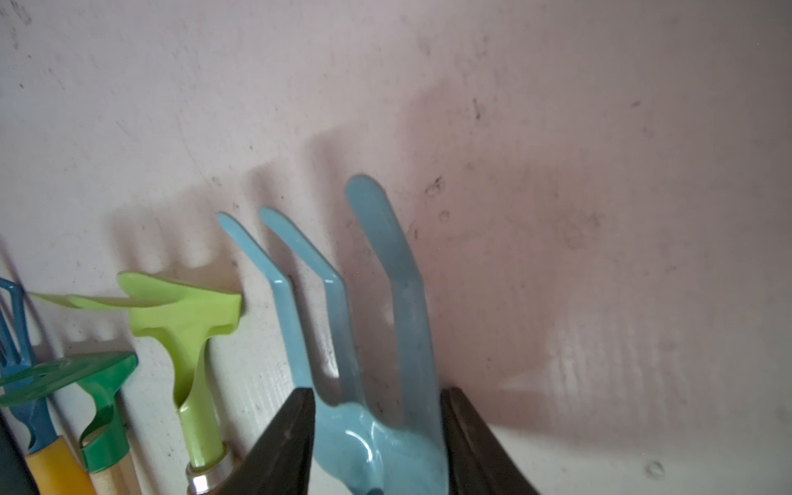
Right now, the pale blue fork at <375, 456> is 0.025 metres from the gripper tips.
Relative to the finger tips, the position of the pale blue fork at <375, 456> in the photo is lower.
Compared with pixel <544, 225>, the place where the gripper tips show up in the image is lower.
